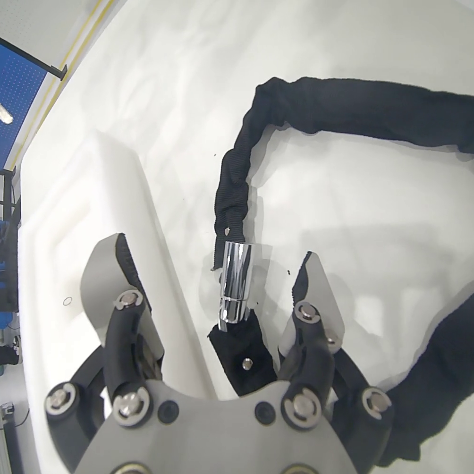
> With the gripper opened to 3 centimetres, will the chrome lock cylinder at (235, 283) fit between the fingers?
Yes.
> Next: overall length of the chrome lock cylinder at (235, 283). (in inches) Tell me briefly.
The physical length of the chrome lock cylinder at (235, 283) comes to roughly 1.9 inches.
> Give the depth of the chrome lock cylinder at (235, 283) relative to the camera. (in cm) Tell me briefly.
The camera sees the chrome lock cylinder at (235, 283) at a depth of 13.5 centimetres.
